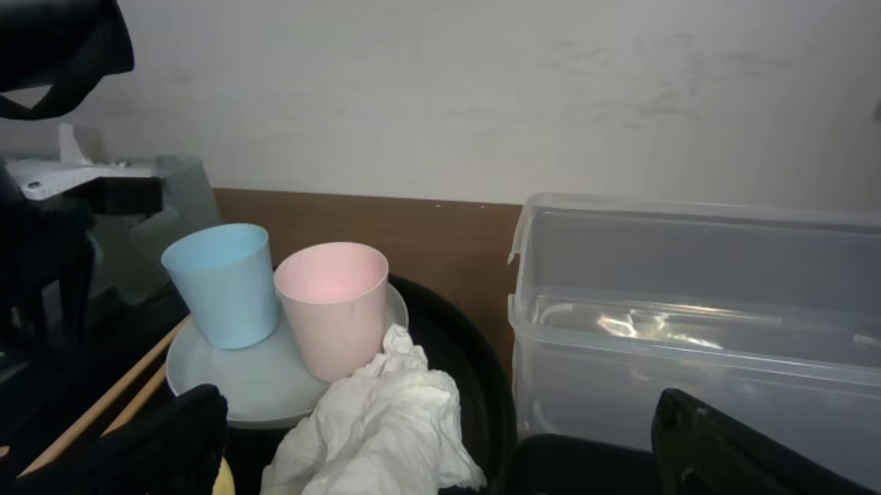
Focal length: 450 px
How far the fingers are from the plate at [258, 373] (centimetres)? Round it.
around 29 cm
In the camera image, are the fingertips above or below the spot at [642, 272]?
below
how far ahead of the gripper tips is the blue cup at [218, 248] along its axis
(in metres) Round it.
around 0.26 m
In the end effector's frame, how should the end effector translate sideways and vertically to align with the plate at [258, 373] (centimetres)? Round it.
14 cm left, 16 cm down
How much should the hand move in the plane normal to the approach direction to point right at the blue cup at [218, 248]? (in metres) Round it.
0.18 m left, 0.08 m down
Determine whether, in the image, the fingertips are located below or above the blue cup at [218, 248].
below
